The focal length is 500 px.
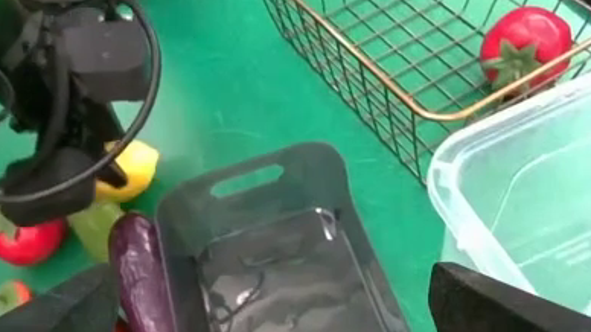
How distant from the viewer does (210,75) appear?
535 millimetres

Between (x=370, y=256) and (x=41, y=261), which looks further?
(x=41, y=261)

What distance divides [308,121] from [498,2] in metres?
0.235

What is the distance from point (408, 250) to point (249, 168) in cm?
14.1

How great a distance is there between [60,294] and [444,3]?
1.771 feet

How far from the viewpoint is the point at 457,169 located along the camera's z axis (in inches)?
10.44

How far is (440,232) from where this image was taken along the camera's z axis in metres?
0.402

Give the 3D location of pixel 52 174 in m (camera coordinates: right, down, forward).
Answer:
(-0.152, 0.005, 0.299)

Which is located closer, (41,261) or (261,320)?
(261,320)

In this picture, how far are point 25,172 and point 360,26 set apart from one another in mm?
373

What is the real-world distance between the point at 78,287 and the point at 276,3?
48.3 cm

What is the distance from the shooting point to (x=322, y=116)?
19.04 inches

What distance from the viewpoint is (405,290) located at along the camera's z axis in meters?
0.378

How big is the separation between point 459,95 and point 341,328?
0.242 m

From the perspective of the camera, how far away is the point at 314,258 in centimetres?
39.5

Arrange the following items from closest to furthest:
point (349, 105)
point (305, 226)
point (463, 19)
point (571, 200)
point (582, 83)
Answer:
point (582, 83)
point (571, 200)
point (305, 226)
point (349, 105)
point (463, 19)

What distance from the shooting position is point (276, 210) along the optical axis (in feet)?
1.315

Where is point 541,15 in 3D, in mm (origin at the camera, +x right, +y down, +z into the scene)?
(194, -118, 430)

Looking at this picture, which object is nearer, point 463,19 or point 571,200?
point 571,200

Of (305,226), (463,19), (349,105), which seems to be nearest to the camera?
(305,226)

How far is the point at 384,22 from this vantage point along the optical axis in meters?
0.545

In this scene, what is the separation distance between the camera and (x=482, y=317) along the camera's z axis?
0.091 m

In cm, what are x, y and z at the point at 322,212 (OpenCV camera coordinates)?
(2.1, 3.8, 41.1)
